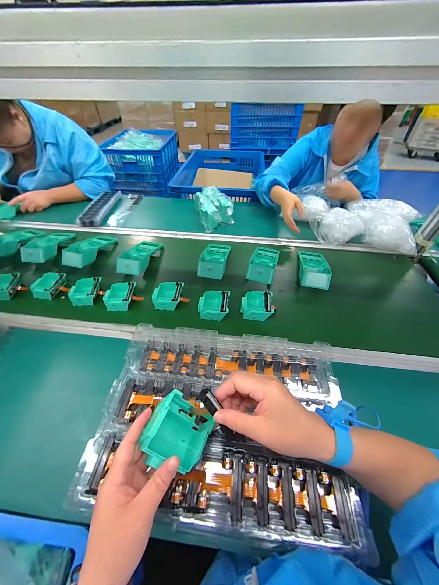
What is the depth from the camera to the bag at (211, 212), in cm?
90.5
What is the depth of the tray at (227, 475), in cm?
35.9
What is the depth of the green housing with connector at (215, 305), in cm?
58.1
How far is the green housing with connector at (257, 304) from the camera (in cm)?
58.1
